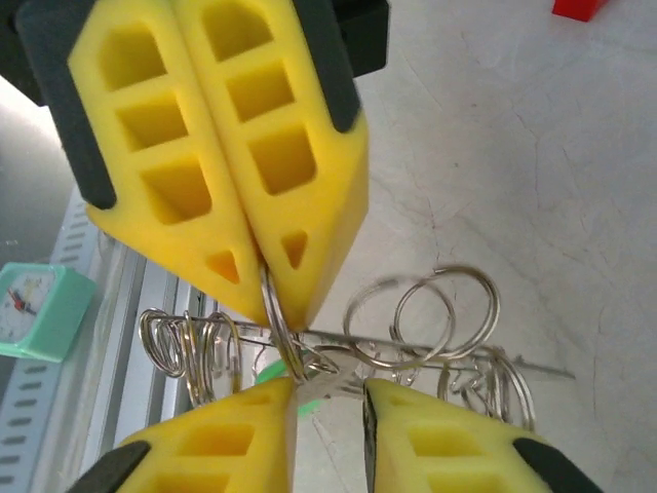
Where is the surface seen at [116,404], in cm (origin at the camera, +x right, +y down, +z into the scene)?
(-13.2, 9.9, 25.4)

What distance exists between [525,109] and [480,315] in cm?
16.8

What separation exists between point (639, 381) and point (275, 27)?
23.6 cm

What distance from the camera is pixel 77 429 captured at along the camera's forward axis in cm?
25.0

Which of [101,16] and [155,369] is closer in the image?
[101,16]

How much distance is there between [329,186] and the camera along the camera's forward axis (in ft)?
0.226

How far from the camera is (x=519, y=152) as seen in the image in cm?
28.1

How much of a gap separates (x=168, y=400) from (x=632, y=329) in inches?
10.52

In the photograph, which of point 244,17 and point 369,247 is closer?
point 244,17

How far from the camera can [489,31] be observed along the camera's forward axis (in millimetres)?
348

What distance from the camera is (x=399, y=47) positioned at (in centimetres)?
36.3

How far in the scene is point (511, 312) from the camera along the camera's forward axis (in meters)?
0.230

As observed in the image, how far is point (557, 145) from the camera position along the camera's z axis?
0.278 meters

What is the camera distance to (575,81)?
0.301m

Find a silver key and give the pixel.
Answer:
(344, 382)

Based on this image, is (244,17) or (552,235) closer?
(244,17)

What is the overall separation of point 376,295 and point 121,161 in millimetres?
202

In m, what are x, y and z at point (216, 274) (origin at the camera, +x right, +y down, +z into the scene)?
(-0.019, 0.005, 0.069)
